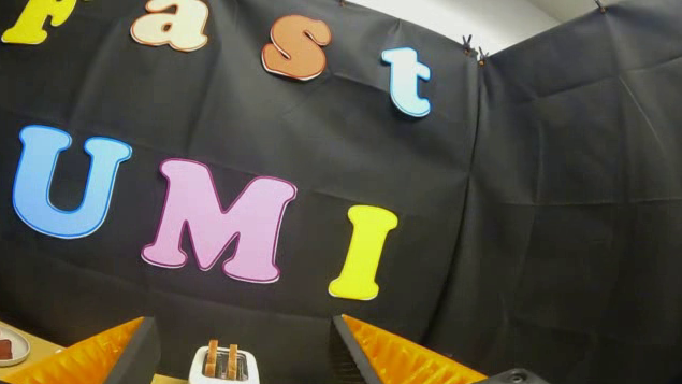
For this photo, is the spot at 25,262 or the spot at 465,76 closer to the camera?
spot at 25,262
Report the depth value at the spot at 258,237. [cm]
84.3
Work out how far the spot at 8,73 is from the camera's viewpoint. [cm]
63.2
